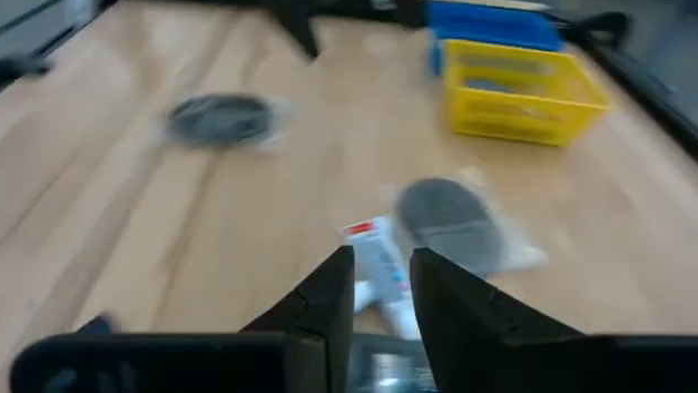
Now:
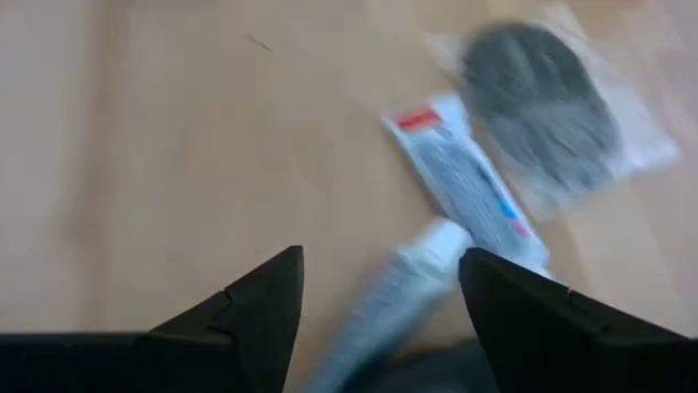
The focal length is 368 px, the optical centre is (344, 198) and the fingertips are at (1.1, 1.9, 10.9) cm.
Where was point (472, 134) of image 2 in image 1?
[394, 238]
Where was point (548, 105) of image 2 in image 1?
[454, 225]
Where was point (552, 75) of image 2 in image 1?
[459, 208]
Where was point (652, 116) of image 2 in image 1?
[531, 236]
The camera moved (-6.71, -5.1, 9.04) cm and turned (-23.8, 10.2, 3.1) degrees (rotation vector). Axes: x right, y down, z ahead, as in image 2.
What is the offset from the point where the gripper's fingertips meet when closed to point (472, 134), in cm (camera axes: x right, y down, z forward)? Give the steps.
Match in image 1: (394, 238)
Lens distortion: small
Without the rotation = (394, 238) rotated by (23.8, -10.2, -3.1) degrees = (326, 80)
Parallax in x = 326 - 472 = -146 px
Pixels from centre = 326 - 344 = -18 px
Depth = (focal length * move right - pixels from centre * move ahead) / parallax = (368 * (-6.71) - (-18) * 9.04) / (-146) = (-2469.28 - (-162.72)) / (-146) = -2306.56 / (-146) = 15.8 cm
Right of the camera = (x - centre x) * depth / focal length = (472 - 344) * 15.8 / 368 = 5.5 cm
Down from the camera = (y - centre y) * depth / focal length = (134 - 198) * 15.8 / 368 = -2.7 cm
Offset = (right, down, depth) - fingertips = (5.5, -2.7, 15.8) - (1.1, 1.9, 10.9) = (4.4, -4.6, 4.9) cm
Between the fingers? no
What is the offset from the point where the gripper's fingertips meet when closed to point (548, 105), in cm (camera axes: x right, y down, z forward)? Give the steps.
Match in image 1: (454, 225)
Lens distortion: small
Without the rotation = (454, 225) rotated by (23.8, -10.2, -3.1) degrees = (386, 64)
Parallax in x = 386 - 548 = -162 px
Pixels from centre = 386 - 344 = 42 px
Depth = (focal length * move right - pixels from centre * move ahead) / parallax = (368 * (-6.71) - 42 * 9.04) / (-162) = (-2469.28 - 379.68) / (-162) = -2848.96 / (-162) = 17.6 cm
Right of the camera ~ 9.9 cm
Down from the camera ~ -4.5 cm
Offset = (right, down, depth) - fingertips = (9.9, -4.5, 17.6) - (1.1, 1.9, 10.9) = (8.8, -6.4, 6.7) cm
Between the fingers? no
